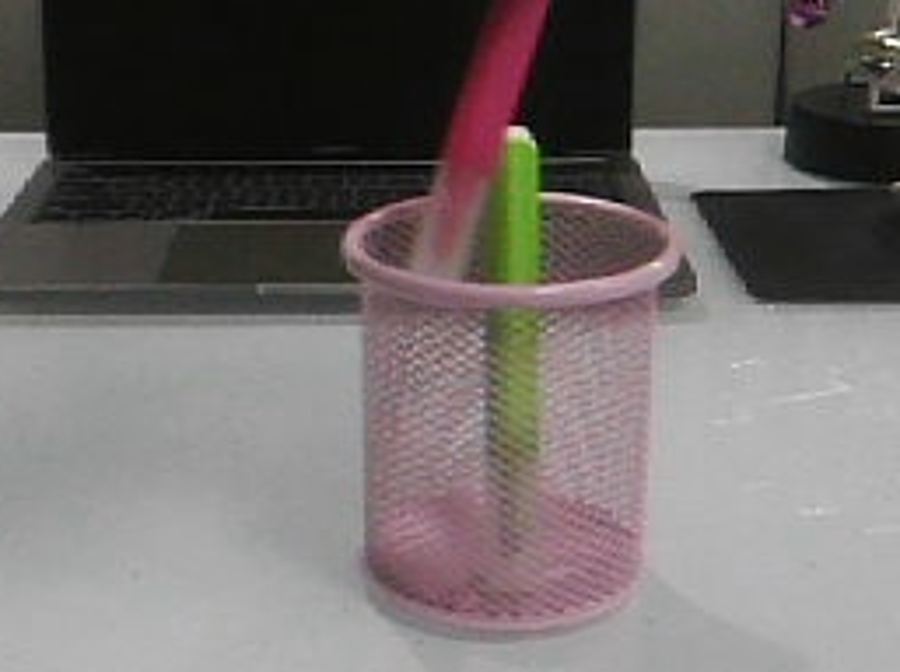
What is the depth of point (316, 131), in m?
0.882
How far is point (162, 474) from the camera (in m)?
0.565
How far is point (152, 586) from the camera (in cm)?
49.7
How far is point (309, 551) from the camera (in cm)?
51.6
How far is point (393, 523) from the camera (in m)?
0.467
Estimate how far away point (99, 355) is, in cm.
66.3
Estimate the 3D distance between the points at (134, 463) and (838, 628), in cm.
23.6
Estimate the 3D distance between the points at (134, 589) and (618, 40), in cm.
48.8
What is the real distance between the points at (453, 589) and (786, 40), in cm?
78.7
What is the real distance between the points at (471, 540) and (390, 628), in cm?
3.9
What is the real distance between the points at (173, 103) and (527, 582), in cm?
49.8
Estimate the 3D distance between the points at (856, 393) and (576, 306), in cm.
23.7
